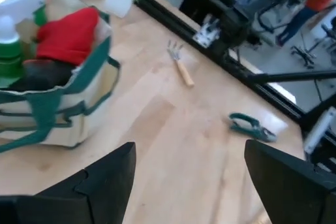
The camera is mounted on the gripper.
**Question:** Could you work out how far sideways the hand has to go to line up with the spray bottle at (1,47), in m? Roughly is fine.
**Answer:** left: 0.17

**Question:** What's the approach-axis offset to the spray bottle at (1,47) from the fingertips, in m? Roughly is fine.
**Answer:** 0.11

